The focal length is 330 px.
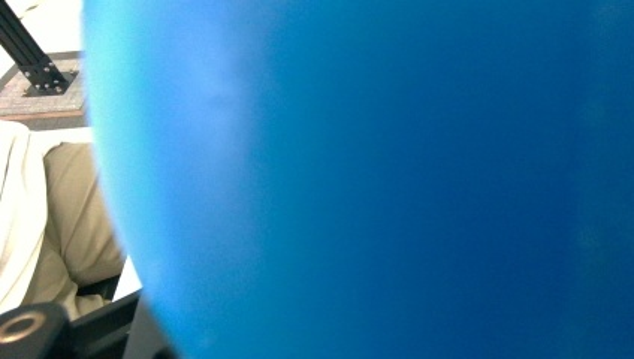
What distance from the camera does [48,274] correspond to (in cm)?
31.8

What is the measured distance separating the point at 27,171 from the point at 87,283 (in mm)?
144

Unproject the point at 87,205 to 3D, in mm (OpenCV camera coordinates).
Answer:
(-255, 30, 359)

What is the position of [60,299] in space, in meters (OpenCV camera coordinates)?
(-0.252, 0.119, 0.318)

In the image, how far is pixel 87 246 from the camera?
1.186 feet

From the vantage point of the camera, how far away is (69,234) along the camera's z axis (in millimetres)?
353

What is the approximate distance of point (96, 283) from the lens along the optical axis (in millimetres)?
391

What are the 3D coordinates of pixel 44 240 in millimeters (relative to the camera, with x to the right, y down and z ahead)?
(-275, 62, 325)

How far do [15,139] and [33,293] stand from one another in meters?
0.17

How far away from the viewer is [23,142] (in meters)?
0.35

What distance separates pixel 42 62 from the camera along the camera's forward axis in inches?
57.29

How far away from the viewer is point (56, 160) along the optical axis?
365 mm

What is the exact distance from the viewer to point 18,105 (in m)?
1.40

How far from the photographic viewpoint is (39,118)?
4.423 ft
